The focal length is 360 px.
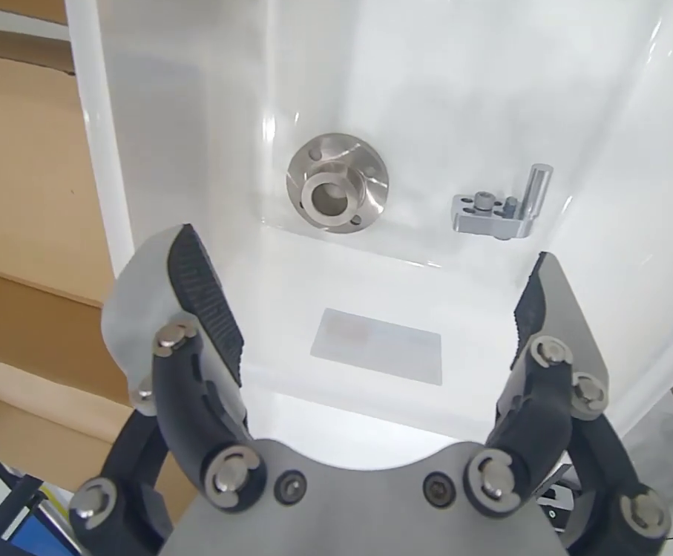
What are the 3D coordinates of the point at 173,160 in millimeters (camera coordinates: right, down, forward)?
(-66, -47, 139)

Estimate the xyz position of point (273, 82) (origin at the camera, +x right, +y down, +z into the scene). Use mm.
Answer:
(-32, -98, 169)

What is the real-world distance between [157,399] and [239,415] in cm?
2.0

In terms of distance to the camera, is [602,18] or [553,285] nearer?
[553,285]

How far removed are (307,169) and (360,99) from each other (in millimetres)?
45

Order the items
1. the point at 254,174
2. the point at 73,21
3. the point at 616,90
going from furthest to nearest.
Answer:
1. the point at 254,174
2. the point at 616,90
3. the point at 73,21

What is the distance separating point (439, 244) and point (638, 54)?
0.127m

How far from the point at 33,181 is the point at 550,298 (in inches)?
11.64

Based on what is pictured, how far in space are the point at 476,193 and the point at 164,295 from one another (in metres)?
0.157

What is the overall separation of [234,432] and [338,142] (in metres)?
0.145

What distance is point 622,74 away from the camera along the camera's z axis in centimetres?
13.9

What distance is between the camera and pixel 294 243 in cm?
22.8

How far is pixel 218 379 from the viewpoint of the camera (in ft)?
0.296

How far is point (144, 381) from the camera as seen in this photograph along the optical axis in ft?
0.287

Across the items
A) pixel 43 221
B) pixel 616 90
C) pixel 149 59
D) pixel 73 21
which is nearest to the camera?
pixel 73 21

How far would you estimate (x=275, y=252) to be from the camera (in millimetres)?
236

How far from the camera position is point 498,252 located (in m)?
0.203

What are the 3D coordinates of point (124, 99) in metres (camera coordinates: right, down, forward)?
(-0.066, -0.055, 0.104)

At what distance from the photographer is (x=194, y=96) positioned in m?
0.140

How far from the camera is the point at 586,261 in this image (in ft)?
0.632

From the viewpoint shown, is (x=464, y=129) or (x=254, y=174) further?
(x=254, y=174)

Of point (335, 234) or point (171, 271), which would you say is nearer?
point (171, 271)

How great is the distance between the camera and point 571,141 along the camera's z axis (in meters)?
0.160
